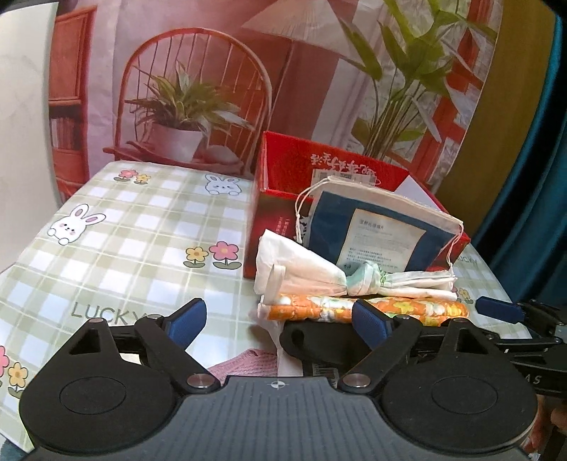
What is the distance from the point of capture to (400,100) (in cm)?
53.5

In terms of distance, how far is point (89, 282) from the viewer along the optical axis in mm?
264

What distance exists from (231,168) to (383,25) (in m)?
0.528

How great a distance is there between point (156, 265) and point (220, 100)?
1.369 ft

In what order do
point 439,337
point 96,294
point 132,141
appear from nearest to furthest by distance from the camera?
point 439,337 < point 96,294 < point 132,141

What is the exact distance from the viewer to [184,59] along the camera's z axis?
0.479 m

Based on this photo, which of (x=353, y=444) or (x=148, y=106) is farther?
(x=148, y=106)

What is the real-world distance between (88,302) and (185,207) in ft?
0.774

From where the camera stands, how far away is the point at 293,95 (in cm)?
53.9

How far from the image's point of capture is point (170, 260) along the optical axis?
331 mm

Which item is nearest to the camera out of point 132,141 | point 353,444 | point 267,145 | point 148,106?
point 353,444

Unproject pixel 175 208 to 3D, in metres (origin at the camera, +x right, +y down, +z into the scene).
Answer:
(-0.173, -0.051, 0.421)

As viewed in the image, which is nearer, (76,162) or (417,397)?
(417,397)

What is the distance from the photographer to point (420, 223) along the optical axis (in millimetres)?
266

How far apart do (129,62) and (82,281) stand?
558 millimetres

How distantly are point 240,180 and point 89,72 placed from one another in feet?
1.848

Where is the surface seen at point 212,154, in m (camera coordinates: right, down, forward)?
(-0.163, -0.210, 0.622)

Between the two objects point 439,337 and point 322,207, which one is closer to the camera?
point 439,337

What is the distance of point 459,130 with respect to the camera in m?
0.537

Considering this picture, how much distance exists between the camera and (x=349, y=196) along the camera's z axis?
250 millimetres

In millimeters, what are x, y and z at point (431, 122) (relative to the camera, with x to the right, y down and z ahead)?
(398, -302, 555)

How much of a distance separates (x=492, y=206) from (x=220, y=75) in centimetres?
91.7

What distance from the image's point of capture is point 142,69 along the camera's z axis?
1.607 ft
